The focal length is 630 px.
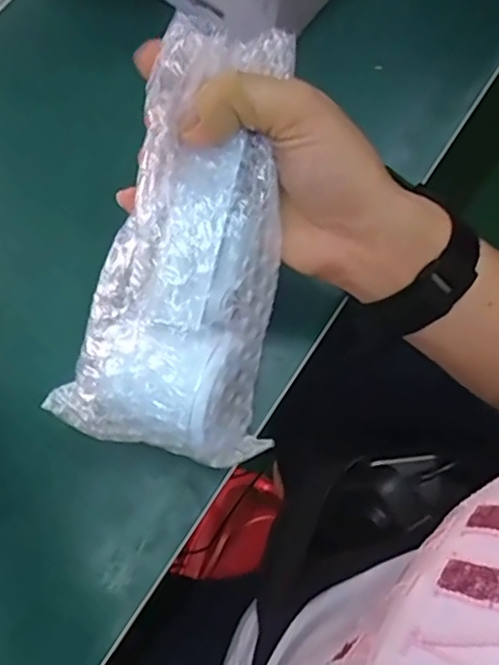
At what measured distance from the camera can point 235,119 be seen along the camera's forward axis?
25.7cm

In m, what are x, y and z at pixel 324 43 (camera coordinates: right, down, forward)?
(0.073, -0.282, 0.612)

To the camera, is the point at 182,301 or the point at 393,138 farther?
the point at 393,138

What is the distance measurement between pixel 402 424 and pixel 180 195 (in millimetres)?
351

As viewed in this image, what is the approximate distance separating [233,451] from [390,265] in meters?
0.11

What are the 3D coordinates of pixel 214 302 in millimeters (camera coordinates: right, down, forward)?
(-14, -12, 257)

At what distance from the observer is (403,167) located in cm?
77.2

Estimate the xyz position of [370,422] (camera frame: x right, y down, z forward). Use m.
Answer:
(0.105, 0.078, 0.548)

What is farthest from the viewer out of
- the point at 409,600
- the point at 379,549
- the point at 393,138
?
the point at 393,138

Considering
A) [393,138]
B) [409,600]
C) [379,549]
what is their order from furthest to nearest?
[393,138], [379,549], [409,600]

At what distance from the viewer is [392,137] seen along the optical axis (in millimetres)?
729

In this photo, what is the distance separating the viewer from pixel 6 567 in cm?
37.1

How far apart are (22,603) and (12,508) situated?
0.06 meters

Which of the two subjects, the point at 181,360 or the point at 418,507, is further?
the point at 418,507

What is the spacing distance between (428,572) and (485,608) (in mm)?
27

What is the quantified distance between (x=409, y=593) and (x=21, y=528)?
0.25 metres

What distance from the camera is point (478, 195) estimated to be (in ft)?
4.40

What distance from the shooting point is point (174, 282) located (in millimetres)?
250

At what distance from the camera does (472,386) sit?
1.196ft

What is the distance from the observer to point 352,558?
376 mm

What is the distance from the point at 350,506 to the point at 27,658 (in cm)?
20.5

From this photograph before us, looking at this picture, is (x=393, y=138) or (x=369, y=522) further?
(x=393, y=138)

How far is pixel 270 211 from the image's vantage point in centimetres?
27.0
